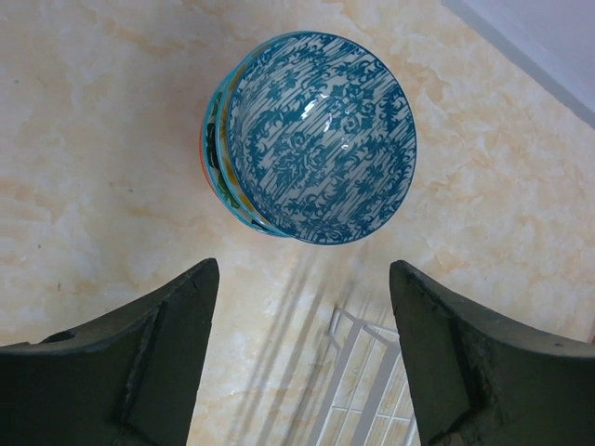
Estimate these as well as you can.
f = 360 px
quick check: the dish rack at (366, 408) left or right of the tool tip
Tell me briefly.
I'm going with right.
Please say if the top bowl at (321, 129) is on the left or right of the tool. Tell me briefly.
That's right.
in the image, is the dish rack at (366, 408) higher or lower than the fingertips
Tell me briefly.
In the image, the dish rack at (366, 408) appears lower than the fingertips.
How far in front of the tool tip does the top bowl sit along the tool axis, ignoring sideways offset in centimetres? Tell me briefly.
Still 12.9cm.
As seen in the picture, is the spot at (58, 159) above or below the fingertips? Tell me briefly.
In the picture, the spot at (58, 159) is above the fingertips.
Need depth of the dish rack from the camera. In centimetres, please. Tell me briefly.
27.4cm or so.
